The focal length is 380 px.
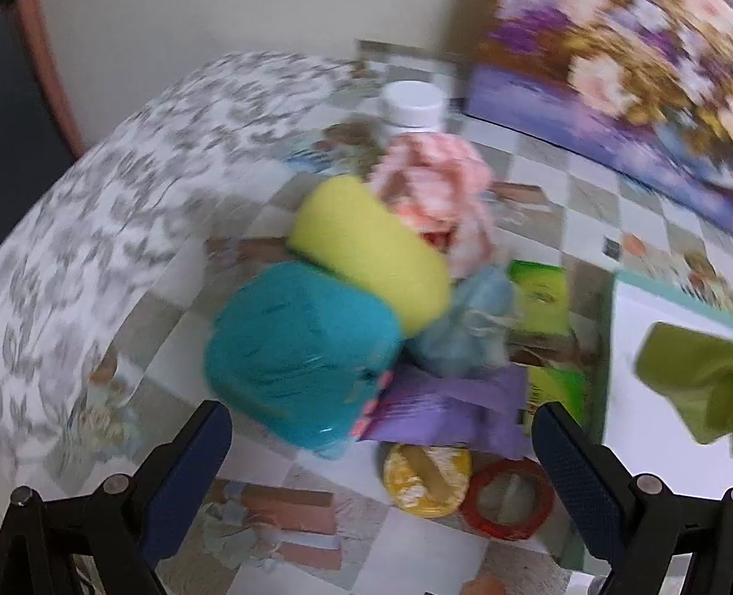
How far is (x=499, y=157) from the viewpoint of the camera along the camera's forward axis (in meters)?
0.377

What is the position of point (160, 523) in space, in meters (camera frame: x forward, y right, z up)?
(0.063, -0.046, -0.049)

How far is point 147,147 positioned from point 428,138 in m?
0.374

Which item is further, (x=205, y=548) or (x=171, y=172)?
(x=171, y=172)

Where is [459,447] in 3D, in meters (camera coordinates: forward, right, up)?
(0.206, 0.054, -0.089)

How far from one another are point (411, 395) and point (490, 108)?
37.0 centimetres

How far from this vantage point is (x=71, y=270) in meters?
0.303

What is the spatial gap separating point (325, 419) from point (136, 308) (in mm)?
223

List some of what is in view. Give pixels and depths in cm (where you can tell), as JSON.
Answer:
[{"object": "pink-and-white knitted cloth", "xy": [436, 184], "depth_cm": 24.4}, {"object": "crumpled blue mask", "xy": [467, 326], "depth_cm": 22.2}, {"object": "grey leaf-print cover", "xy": [103, 221], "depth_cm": 33.8}, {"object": "teal toy case", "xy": [301, 357], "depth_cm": 16.4}, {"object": "tray", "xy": [683, 431]}, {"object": "yellow sponge", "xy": [375, 258], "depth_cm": 19.3}]

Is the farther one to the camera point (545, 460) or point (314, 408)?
point (314, 408)

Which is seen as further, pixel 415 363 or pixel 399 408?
pixel 415 363

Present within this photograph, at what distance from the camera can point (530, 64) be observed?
34.9cm

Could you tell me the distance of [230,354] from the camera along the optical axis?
164mm

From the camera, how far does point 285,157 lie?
1.240 ft

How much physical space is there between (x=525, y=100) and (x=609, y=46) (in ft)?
0.433

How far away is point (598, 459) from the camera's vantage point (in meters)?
0.075

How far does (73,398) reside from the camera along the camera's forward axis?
233mm

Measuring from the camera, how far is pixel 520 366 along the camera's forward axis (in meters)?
0.197
